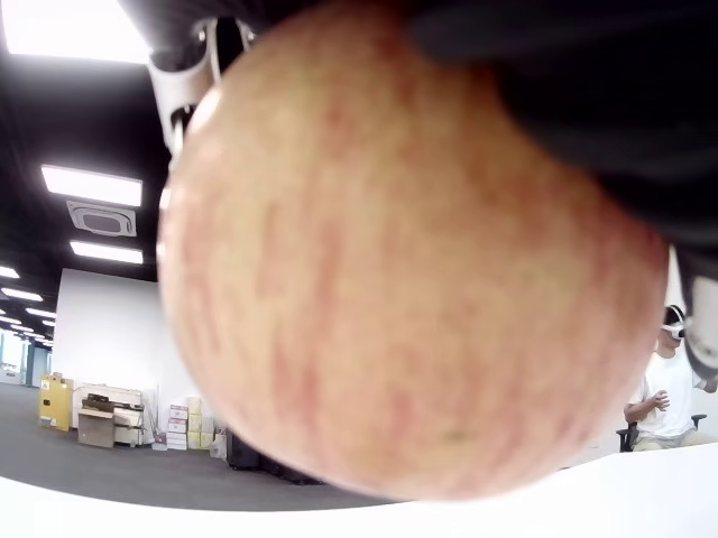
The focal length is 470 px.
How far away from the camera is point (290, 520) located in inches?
16.66

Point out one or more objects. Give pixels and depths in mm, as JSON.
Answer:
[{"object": "person", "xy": [669, 388], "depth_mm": 1969}]

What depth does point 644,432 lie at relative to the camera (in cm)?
201.2

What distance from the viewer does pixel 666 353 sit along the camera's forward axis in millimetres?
2027

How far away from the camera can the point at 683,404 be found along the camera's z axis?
6.258ft
